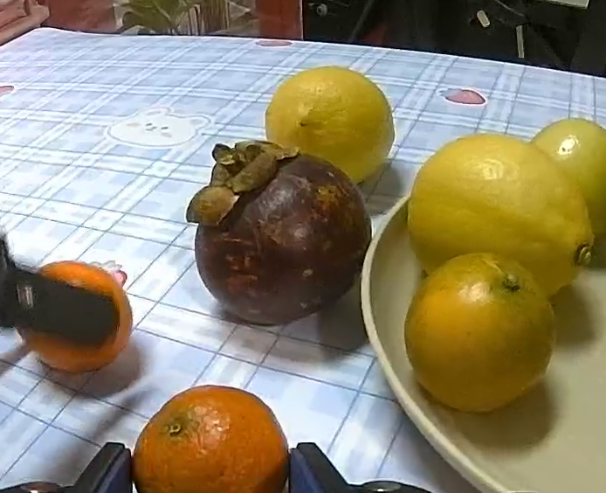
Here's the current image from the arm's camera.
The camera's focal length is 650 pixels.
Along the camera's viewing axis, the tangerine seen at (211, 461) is 12.6 cm out.
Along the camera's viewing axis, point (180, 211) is 29.3 cm out.
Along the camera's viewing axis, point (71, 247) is 27.6 cm out.
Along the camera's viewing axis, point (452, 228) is 19.6 cm out.
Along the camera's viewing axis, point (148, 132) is 37.1 cm out.
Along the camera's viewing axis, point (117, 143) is 36.2 cm out.
